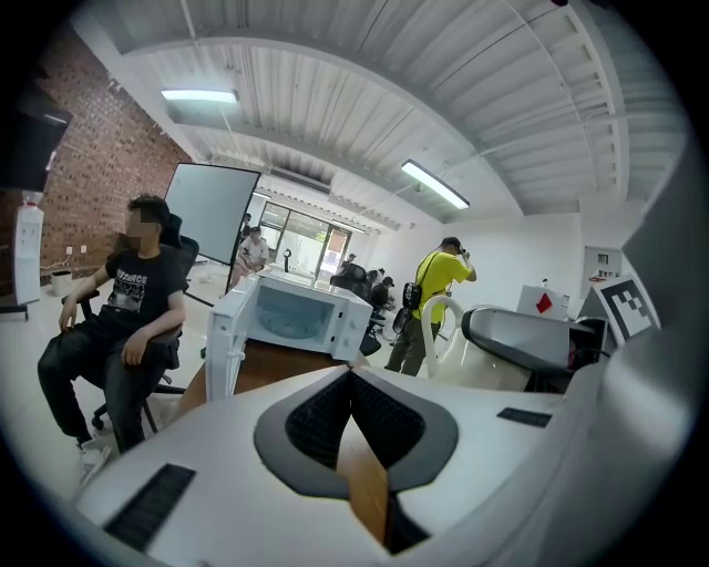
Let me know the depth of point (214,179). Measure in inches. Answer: 48.6 inches or so.
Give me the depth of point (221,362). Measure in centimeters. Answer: Looks like 21.3 centimeters.
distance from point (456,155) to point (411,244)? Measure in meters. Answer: Best guess: 2.758 meters.
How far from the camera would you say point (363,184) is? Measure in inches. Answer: Maybe 136.6 inches.
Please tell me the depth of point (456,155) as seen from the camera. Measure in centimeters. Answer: It's roughly 173.2 centimeters from the lens.
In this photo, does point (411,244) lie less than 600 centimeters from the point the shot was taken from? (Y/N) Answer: Y.
